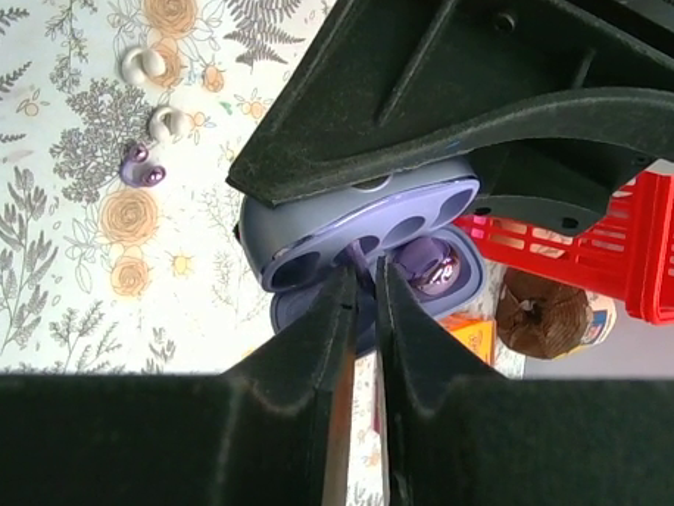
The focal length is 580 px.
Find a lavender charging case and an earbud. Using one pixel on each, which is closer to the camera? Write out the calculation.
Lavender charging case: at (293, 241), depth ≈ 13.0 cm
Earbud: at (143, 65), depth ≈ 38.4 cm
Compare the depths: 13.0 < 38.4
Answer: lavender charging case
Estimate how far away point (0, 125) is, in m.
0.331
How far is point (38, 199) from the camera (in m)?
0.350
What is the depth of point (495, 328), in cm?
68.3
